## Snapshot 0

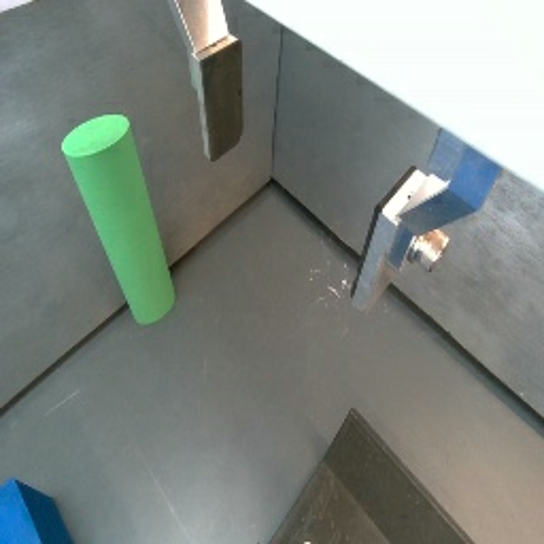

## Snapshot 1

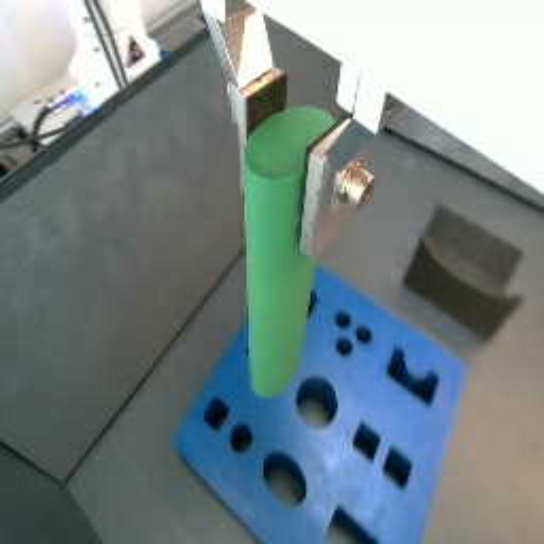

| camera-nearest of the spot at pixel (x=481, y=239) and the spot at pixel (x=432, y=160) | the spot at pixel (x=481, y=239) |
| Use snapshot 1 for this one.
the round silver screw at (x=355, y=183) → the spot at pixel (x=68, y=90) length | 666 millimeters |
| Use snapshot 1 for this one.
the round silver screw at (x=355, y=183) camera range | 109 millimeters |
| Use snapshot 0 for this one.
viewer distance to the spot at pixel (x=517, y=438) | 275 millimeters |
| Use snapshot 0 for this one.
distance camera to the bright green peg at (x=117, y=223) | 245 millimeters |
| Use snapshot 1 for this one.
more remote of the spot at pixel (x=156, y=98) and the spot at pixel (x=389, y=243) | the spot at pixel (x=389, y=243) |
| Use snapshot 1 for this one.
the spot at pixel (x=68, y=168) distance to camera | 368 millimeters |
